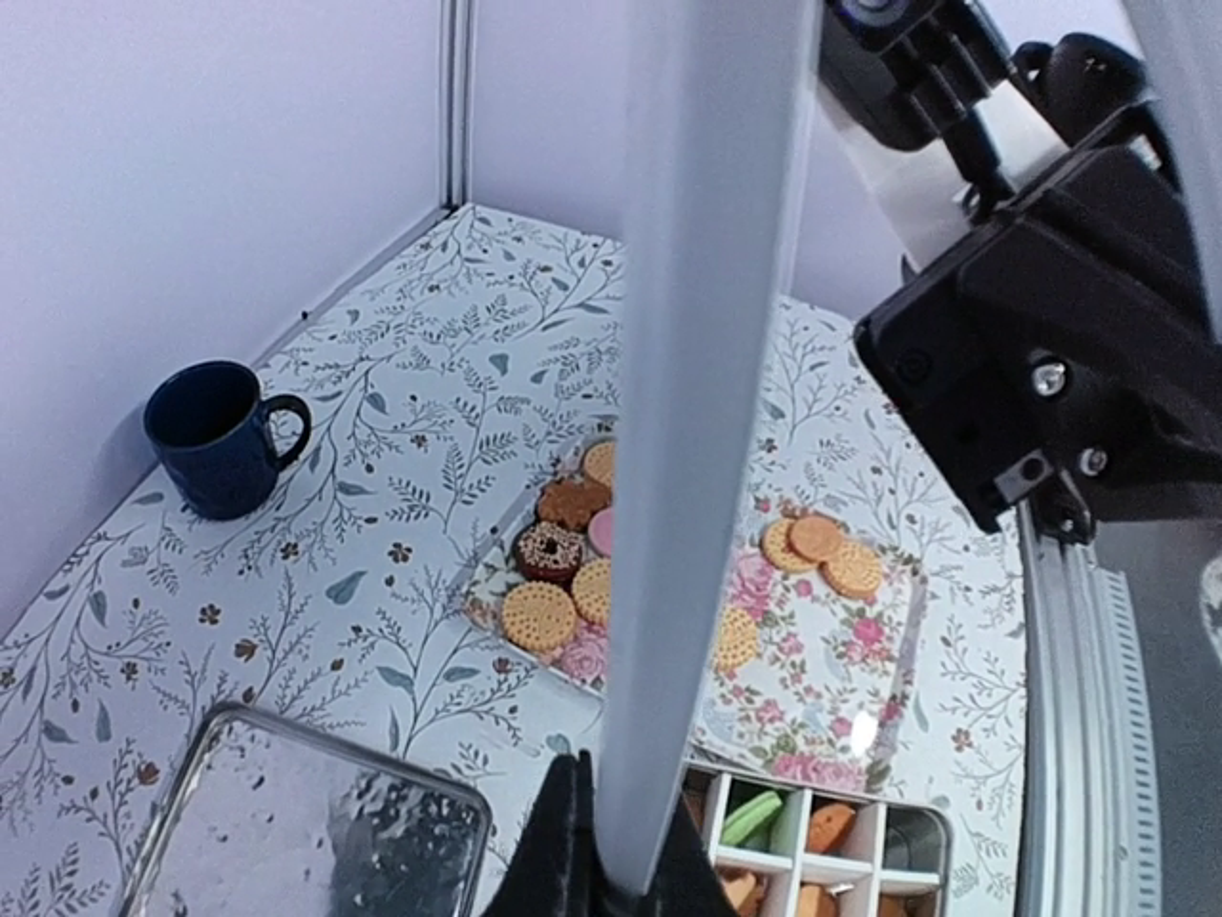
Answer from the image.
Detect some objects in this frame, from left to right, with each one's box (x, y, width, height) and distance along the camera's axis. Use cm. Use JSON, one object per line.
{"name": "metal tray", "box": [118, 705, 373, 212], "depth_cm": 29.2}
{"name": "dark blue mug", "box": [143, 361, 168, 159], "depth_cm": 42.7}
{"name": "floral tray", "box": [464, 478, 464, 315], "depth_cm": 38.3}
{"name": "round cookie", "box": [502, 583, 75, 70], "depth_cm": 39.6}
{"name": "brown cookie", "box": [514, 522, 70, 63], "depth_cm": 42.8}
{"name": "brown cookie", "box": [537, 480, 74, 51], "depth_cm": 45.9}
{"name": "round cookie", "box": [571, 558, 40, 69], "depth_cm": 41.4}
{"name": "round cookie", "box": [582, 441, 33, 48], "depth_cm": 49.5}
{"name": "pink cookie", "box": [588, 506, 27, 52], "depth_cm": 45.5}
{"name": "metal tray", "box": [684, 762, 267, 155], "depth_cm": 30.7}
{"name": "round cookie", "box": [714, 606, 44, 66], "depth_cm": 39.7}
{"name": "brown cookie", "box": [720, 871, 38, 40], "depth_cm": 27.2}
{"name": "green vegetable", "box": [722, 791, 61, 55], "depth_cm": 29.4}
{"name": "round cookie", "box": [760, 518, 59, 57], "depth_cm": 46.3}
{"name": "round cookie", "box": [789, 516, 55, 48], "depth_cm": 46.0}
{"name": "brown cookie", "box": [806, 802, 49, 52], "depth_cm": 29.7}
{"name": "round cookie", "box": [821, 541, 63, 59], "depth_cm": 44.7}

